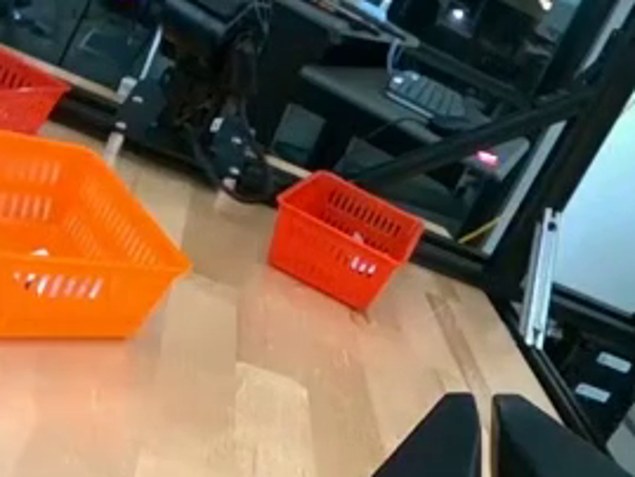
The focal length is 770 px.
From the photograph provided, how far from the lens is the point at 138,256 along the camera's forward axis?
46.8 cm

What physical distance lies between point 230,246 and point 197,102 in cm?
15.9

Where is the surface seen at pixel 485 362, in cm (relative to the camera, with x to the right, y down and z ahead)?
(15.1, 11.1, 66.9)

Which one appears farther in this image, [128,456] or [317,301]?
[317,301]

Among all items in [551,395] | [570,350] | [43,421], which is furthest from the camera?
[570,350]

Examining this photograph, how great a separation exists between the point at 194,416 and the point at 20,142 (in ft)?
0.680

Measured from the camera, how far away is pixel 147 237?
0.466 m

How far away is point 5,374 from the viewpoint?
0.384 m

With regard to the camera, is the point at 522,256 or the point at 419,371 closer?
the point at 419,371

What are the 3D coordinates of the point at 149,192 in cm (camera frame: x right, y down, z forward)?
(-14.4, -3.9, 68.8)

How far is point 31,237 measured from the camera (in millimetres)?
508

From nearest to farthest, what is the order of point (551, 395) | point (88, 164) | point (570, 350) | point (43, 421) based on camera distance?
point (43, 421) → point (88, 164) → point (551, 395) → point (570, 350)

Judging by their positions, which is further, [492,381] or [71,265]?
[492,381]

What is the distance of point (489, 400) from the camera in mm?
597

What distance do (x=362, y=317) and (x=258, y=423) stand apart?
0.222 m

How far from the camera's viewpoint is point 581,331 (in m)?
0.843

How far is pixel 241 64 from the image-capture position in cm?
72.2

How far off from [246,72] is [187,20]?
70 mm

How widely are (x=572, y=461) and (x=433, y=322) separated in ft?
2.068

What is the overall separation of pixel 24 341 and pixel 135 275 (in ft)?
0.217

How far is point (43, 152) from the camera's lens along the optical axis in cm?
50.5

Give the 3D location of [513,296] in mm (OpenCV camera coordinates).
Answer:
(217, 64, 825)

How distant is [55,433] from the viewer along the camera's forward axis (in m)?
0.361
